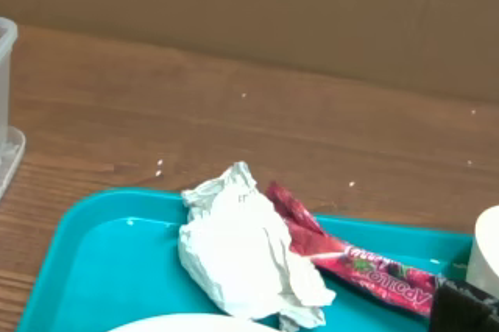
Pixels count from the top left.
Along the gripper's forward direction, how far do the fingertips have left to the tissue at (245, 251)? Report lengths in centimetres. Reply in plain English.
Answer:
The forward distance from the fingertips along the gripper's axis to the tissue at (245, 251) is 16.0 cm.
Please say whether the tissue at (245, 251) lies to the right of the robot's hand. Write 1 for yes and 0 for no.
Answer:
1
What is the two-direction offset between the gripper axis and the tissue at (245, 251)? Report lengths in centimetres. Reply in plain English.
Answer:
The sideways and vertical offset from the gripper's axis to the tissue at (245, 251) is 3.2 cm right and 12.6 cm down.
